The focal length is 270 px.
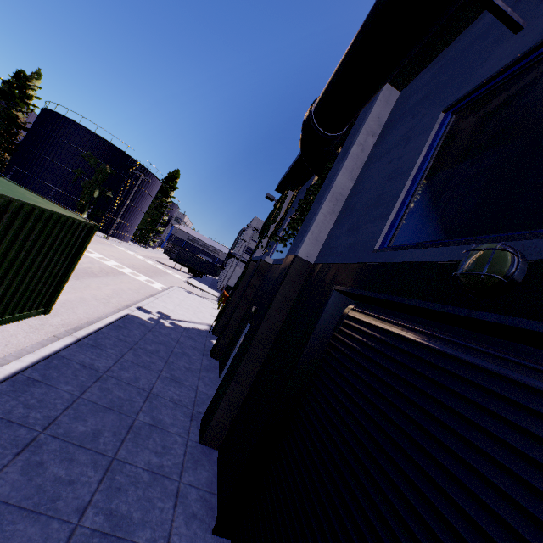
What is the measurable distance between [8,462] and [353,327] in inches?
210

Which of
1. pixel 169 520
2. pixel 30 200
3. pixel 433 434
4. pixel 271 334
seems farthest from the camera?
pixel 271 334

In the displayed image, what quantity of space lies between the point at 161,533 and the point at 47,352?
506 cm

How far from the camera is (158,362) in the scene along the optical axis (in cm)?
912

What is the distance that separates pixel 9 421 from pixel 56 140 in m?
45.3

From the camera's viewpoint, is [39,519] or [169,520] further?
[169,520]

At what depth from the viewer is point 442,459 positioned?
6.98 feet

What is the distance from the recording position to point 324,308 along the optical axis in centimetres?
463

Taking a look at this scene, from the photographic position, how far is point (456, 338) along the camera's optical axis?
8.54 feet

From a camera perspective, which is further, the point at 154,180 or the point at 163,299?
the point at 154,180

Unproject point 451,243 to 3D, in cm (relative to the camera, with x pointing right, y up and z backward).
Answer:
(185, 29, -278)

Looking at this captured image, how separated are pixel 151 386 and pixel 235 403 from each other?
8.99 ft

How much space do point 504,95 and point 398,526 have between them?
4784 millimetres

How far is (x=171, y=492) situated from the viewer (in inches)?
185

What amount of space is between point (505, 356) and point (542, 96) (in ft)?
9.03

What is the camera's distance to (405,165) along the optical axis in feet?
15.2

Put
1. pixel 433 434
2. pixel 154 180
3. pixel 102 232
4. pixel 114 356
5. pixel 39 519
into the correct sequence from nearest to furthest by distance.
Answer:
pixel 433 434, pixel 39 519, pixel 114 356, pixel 102 232, pixel 154 180

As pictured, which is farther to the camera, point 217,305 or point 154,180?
point 154,180

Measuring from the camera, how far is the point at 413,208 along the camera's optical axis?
4004mm

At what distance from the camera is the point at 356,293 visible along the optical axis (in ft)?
12.8

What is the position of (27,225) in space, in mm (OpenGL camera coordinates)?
(-4039, 766, -4496)

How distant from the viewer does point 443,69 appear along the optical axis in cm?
518

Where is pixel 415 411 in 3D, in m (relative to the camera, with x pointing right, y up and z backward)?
(1.35, -1.31, -2.54)
